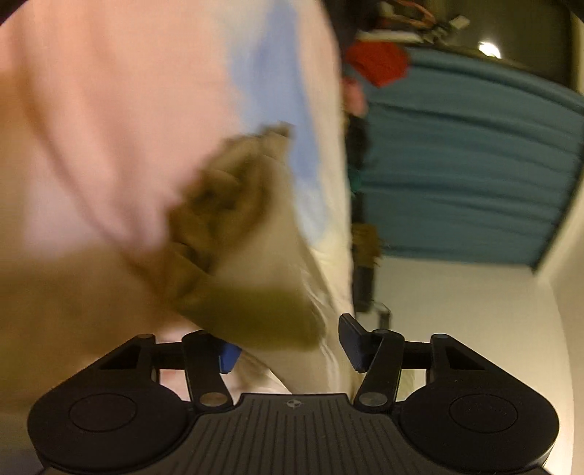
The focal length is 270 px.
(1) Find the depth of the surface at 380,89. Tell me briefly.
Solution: Along the camera's viewing axis, the surface at 380,89 is 1.27 m out.
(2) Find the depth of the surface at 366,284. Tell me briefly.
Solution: Along the camera's viewing axis, the surface at 366,284 is 1.86 m out.
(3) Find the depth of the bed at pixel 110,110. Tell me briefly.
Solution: Along the camera's viewing axis, the bed at pixel 110,110 is 0.08 m out.
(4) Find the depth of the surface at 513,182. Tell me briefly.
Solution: Along the camera's viewing axis, the surface at 513,182 is 1.40 m out.
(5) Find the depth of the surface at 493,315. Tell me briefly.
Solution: Along the camera's viewing axis, the surface at 493,315 is 1.65 m out.
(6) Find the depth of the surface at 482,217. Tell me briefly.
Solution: Along the camera's viewing axis, the surface at 482,217 is 1.67 m out.
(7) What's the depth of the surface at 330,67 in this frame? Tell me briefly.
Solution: In this image, the depth of the surface at 330,67 is roughly 0.41 m.
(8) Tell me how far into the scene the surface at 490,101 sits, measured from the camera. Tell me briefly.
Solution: From the lens, the surface at 490,101 is about 1.09 m away.
